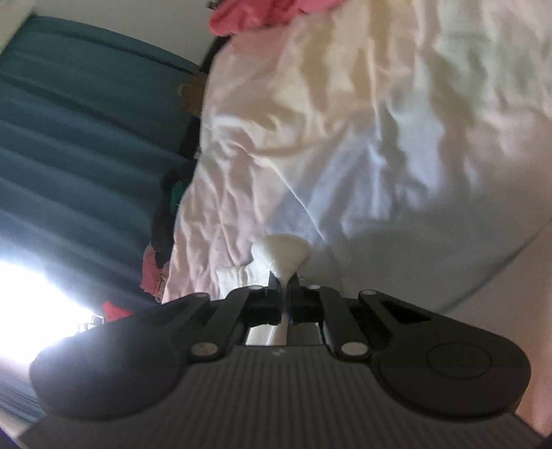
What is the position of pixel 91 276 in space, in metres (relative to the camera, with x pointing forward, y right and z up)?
(1.191, -1.126, -0.343)

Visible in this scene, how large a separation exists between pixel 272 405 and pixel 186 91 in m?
1.426

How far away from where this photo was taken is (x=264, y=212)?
293mm

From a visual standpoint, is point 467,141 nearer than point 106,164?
Yes

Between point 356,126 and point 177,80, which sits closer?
point 356,126

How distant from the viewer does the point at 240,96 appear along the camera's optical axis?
41.1cm

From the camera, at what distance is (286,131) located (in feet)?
0.975

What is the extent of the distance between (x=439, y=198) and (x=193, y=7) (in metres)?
1.499

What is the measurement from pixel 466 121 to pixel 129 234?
5.106 feet

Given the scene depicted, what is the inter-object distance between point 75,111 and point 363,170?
1661 mm

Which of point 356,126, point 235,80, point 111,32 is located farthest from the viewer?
point 111,32

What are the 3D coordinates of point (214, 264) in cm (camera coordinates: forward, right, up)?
(36.9, -9.9, -6.8)

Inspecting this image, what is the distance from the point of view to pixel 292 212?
0.827 feet

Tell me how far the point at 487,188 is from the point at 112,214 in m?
1.576

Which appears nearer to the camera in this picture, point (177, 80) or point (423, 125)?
point (423, 125)

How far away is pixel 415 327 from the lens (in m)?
0.060

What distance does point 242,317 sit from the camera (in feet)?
0.264

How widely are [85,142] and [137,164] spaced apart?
37.4 centimetres

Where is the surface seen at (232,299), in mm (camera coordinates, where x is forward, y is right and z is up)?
(86, -17, -28)

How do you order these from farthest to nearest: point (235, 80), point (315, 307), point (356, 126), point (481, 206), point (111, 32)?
point (111, 32)
point (235, 80)
point (356, 126)
point (481, 206)
point (315, 307)

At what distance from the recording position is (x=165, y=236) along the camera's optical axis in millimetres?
1125

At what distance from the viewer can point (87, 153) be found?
1131 mm

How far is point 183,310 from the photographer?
0.076 m
